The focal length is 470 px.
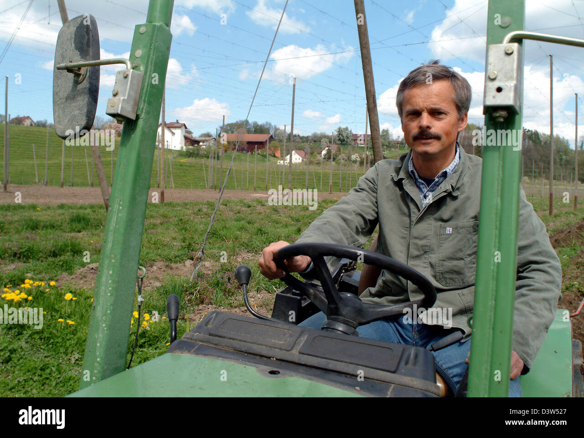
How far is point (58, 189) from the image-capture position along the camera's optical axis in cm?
1783

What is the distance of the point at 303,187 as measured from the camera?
89.3ft

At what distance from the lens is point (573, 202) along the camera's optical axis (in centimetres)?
2857

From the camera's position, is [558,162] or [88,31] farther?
[558,162]

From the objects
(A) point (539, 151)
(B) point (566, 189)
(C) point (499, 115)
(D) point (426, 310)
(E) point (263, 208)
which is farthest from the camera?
(B) point (566, 189)

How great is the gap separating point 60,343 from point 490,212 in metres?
3.26

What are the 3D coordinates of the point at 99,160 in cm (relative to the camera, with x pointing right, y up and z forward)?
(-357, 109, 865)

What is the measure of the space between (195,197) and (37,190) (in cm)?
602

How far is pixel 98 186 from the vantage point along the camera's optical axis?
2301 centimetres

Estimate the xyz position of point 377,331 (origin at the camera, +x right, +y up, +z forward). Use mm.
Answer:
(348, -457, 1887)

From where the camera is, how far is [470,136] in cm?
248

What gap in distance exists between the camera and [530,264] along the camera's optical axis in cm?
164

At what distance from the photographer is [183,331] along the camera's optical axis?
3.67 meters

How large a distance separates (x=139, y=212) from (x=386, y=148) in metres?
6.73

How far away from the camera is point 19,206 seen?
10345mm

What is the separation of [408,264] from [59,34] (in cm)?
150

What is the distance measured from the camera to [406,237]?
204 centimetres

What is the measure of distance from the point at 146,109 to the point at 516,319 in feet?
4.28

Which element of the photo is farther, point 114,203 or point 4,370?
point 4,370

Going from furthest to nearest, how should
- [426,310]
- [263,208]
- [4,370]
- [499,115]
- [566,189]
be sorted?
[566,189], [263,208], [4,370], [426,310], [499,115]

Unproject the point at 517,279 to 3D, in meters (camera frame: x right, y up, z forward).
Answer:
(0.82, -0.22, 1.70)

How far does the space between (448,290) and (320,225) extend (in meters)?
0.59

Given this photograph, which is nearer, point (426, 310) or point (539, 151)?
point (426, 310)
